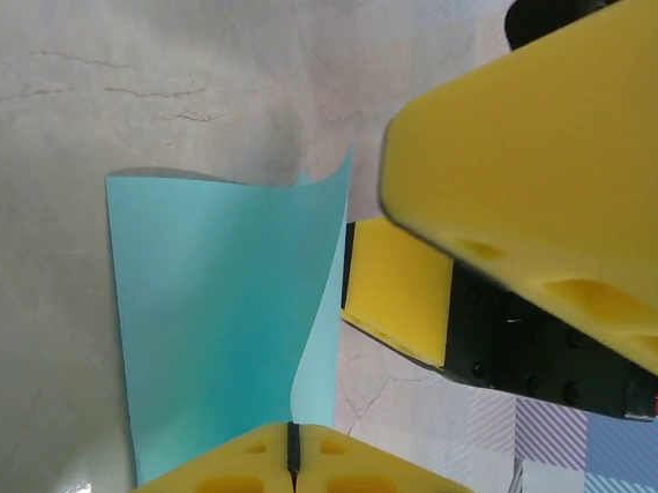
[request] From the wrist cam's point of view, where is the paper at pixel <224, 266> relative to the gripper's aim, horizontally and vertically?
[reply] Left 1.8 cm, up 2.3 cm
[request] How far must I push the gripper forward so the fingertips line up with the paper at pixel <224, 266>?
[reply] 4.0 cm
